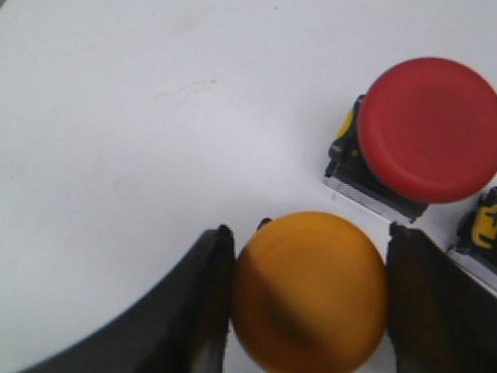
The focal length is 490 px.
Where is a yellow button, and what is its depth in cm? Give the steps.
Location: (310, 302)
Edges: (233, 298), (386, 298)
Span in pixels = 386 − 233 = 153 px
Physical span ≈ 3.6 cm
Distance from the camera = focal length × physical span / span in pixels = 490 × 3.6 / 153 = 11.5 cm
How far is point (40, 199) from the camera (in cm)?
18.7
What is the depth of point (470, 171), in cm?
12.2
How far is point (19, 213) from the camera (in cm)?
18.5
